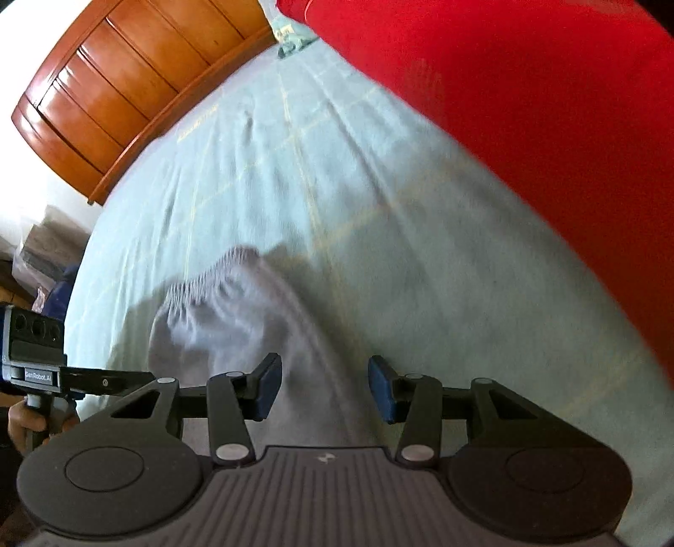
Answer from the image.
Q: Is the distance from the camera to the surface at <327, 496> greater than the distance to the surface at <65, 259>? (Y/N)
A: N.
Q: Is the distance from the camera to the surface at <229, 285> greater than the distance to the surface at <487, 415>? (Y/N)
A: Y.
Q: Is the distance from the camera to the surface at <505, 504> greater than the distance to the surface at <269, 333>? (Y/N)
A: N.
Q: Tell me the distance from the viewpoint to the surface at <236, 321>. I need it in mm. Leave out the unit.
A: 192
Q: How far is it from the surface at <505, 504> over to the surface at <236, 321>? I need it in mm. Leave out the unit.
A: 178
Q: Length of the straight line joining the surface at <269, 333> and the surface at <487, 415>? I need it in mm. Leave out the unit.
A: 131
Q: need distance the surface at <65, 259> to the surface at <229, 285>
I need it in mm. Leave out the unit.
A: 1483
